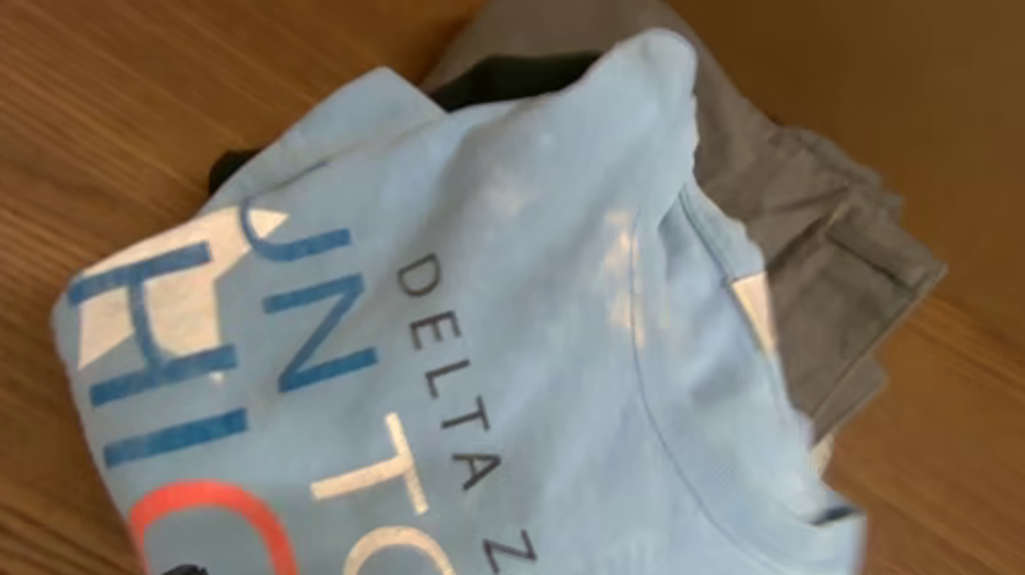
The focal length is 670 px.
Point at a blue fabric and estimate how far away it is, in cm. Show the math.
Position in the image: (494, 508)
Edge pixels: (142, 553), (753, 333)
Span in pixels = sqrt((753 - 142)**2 + (553 - 333)**2) = 649 px
True span ~ 21.7 cm
Distance = focal length * true span / span in pixels = 670 * 21.7 / 649 = 22.4 cm
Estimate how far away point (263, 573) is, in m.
0.20
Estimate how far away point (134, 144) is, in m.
0.30
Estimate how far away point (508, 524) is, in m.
0.21
